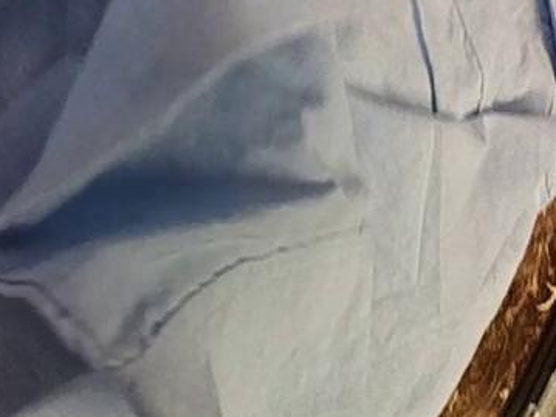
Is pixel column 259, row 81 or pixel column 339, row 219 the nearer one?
pixel column 259, row 81

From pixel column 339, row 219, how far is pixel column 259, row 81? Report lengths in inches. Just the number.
1.9

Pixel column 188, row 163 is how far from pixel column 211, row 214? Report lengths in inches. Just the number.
0.5

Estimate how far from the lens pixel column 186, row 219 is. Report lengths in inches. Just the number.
4.6

